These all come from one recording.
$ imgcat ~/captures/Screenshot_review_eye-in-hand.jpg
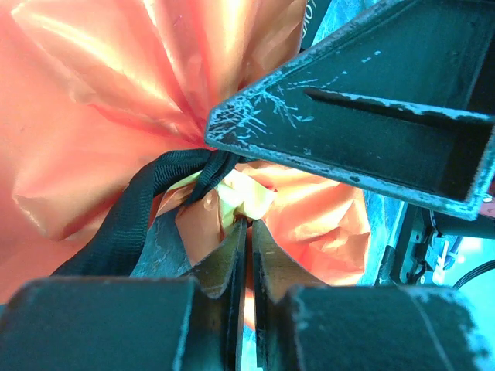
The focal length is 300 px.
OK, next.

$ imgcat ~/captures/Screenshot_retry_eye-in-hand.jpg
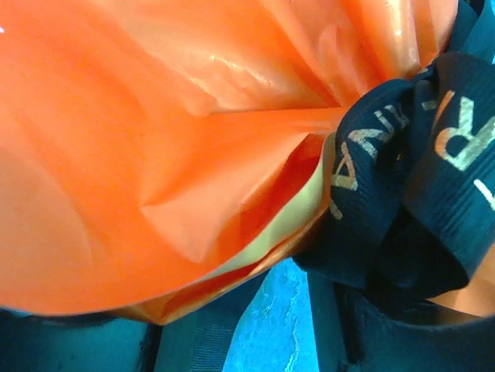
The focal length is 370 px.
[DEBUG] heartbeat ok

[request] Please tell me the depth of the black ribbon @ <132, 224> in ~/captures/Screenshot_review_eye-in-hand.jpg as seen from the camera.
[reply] About 8.9 cm.
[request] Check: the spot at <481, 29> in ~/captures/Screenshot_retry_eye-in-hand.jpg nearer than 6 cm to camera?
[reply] No.
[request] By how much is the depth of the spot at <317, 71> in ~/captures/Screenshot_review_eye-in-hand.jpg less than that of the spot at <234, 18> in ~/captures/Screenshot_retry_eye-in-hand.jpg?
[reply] 2.1 cm.
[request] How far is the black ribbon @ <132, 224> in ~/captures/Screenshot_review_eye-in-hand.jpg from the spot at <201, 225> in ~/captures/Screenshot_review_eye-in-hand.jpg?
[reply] About 3.7 cm.
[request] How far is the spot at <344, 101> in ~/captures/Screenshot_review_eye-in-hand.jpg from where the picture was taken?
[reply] About 8.5 cm.
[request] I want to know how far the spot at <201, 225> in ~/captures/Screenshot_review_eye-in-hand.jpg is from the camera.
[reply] About 12.2 cm.
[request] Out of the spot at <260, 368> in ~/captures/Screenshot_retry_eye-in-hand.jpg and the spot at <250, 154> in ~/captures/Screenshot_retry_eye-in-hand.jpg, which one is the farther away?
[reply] The spot at <260, 368> in ~/captures/Screenshot_retry_eye-in-hand.jpg.
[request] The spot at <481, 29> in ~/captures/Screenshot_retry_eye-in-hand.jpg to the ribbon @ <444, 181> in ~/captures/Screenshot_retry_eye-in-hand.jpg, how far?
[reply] About 7.8 cm.
